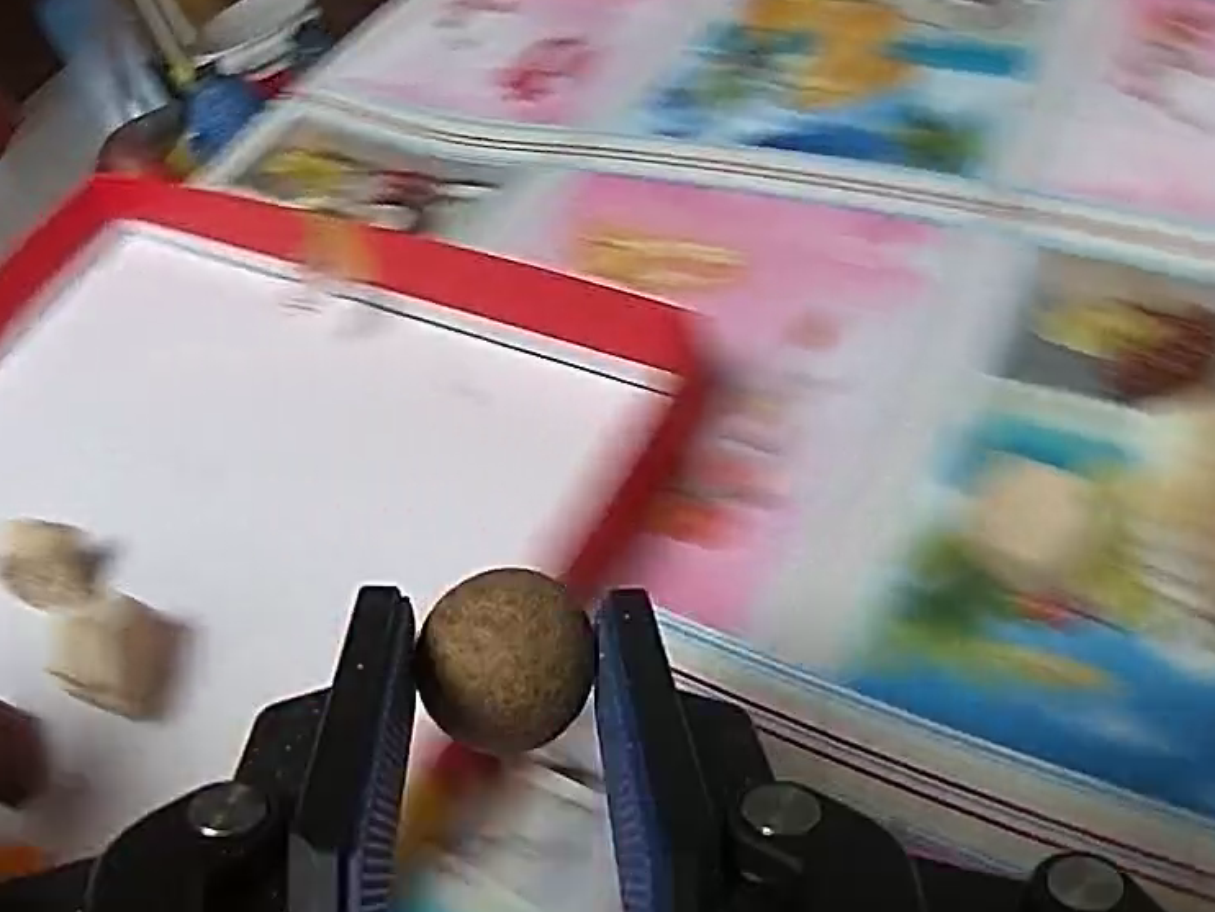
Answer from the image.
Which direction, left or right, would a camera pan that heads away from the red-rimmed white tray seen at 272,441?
Right.
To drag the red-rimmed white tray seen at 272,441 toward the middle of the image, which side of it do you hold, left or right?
Right.
